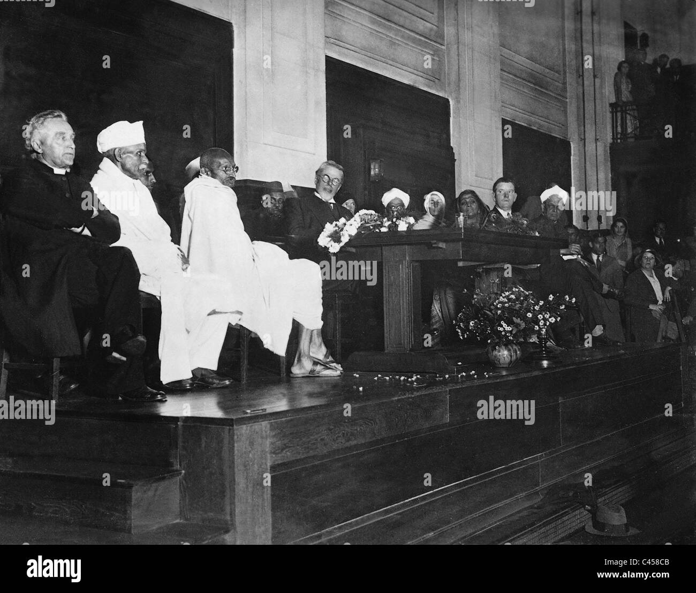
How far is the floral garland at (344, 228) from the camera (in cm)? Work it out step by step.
Opposite edges: (320, 246), (373, 210)
Actual size ≈ 38.2 cm
Apparent size = sqrt((373 - 320)^2 + (246 - 210)^2) = 64 px
Focal length ≈ 820 px
Distance = focal length * actual size / apparent size = 820 * 38.2 / 64 = 489.4 cm
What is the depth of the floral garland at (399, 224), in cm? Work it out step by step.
Opposite edges: (381, 226), (414, 223)
Actual size ≈ 20.6 cm
Apparent size = sqrt((414 - 381)^2 + (226 - 223)^2) = 33 px
Distance = focal length * actual size / apparent size = 820 * 20.6 / 33 = 511.9 cm
